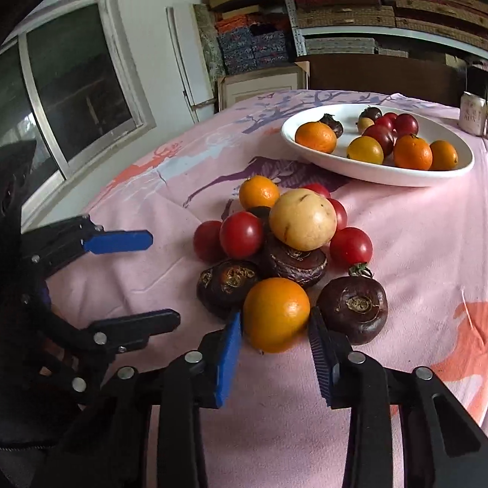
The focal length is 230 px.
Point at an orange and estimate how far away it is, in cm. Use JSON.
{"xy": [276, 314], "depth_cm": 10.8}
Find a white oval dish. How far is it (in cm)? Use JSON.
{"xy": [378, 175], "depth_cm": 18.1}
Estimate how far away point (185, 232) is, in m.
0.22
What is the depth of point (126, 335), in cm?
9.6
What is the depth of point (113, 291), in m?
0.17
